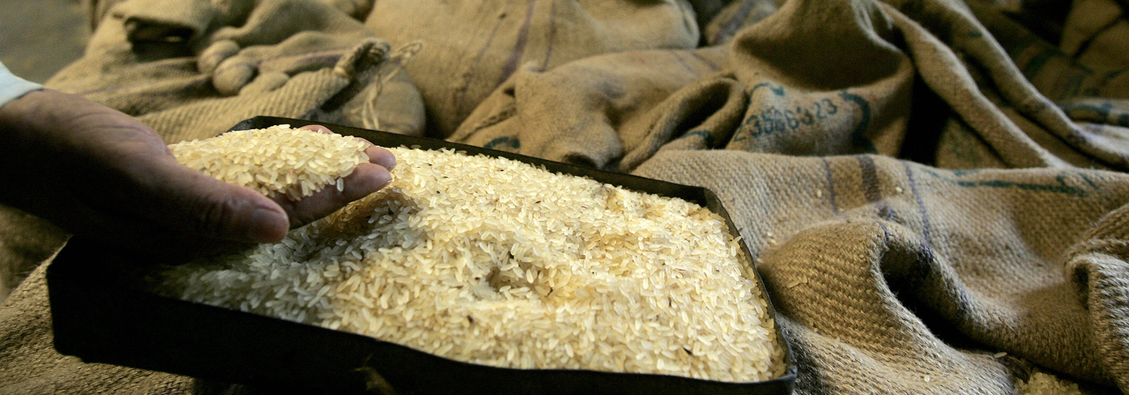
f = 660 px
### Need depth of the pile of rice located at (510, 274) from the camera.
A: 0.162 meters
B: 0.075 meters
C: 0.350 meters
C: 0.350 meters

